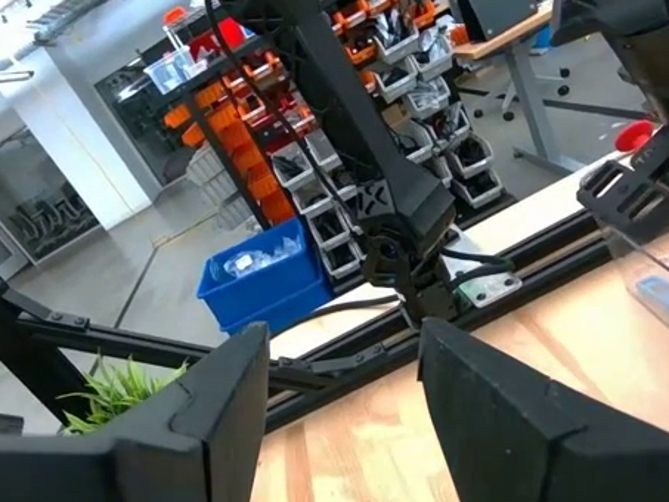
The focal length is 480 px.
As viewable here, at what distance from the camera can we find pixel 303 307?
2.187 meters

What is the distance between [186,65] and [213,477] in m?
2.522

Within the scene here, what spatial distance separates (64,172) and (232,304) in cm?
399.4

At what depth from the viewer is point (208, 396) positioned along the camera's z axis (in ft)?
0.220

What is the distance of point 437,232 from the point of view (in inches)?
17.14

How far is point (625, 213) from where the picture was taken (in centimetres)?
32.2

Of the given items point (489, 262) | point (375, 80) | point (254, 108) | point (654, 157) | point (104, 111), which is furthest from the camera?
point (104, 111)

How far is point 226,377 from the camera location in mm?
74

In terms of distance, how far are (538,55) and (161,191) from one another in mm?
4185

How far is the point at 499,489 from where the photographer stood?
0.073 m

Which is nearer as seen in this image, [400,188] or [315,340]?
[400,188]

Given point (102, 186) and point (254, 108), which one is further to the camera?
point (102, 186)

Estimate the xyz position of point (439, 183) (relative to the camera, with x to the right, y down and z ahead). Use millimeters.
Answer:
(91, -59, 430)

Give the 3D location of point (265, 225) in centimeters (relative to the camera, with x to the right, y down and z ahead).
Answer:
(-37.9, -13.9, 255.2)

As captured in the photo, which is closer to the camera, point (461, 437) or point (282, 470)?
point (461, 437)

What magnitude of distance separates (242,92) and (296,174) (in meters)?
0.523

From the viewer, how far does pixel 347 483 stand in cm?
39.6

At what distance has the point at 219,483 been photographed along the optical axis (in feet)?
0.206

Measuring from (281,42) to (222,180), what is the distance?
2.198 metres

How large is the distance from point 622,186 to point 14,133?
5.843 metres

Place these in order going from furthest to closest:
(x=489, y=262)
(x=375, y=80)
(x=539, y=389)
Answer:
(x=375, y=80) > (x=489, y=262) > (x=539, y=389)

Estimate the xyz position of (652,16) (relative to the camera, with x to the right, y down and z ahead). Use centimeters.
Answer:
(14.6, -10.9, 23.4)

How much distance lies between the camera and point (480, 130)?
11.499 ft
